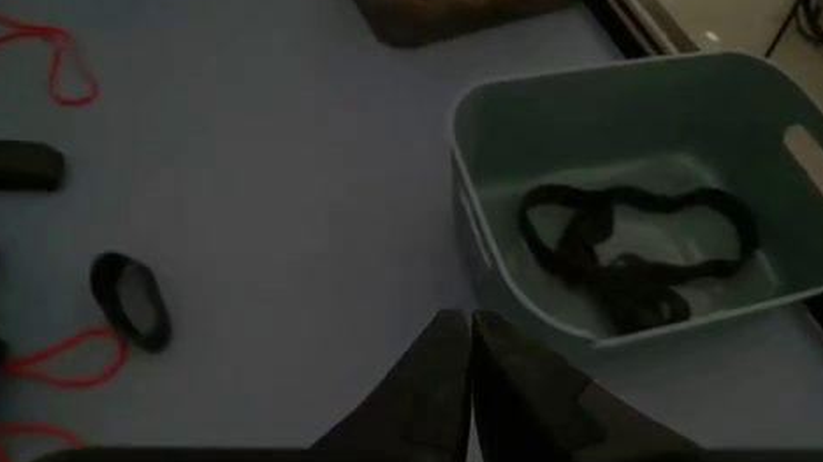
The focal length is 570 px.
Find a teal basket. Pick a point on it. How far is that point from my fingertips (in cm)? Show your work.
Where the fingertips would meet: pixel (473, 331), depth ≈ 10.9 cm
Teal basket: pixel (677, 125), depth ≈ 35.7 cm
Forward = object depth - fingertip depth = 35.7 - 10.9 = 24.8 cm
Right of the fingertips ≈ 15.3 cm
Down from the fingertips ≈ -8.7 cm
Total distance = sqrt(forward^2 + right^2 + down^2) = sqrt(24.8^2 + 15.3^2 + (-8.7)^2) = 30.4 cm
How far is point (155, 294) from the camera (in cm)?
29.5
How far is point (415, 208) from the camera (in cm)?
34.5
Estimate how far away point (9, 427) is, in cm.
26.1
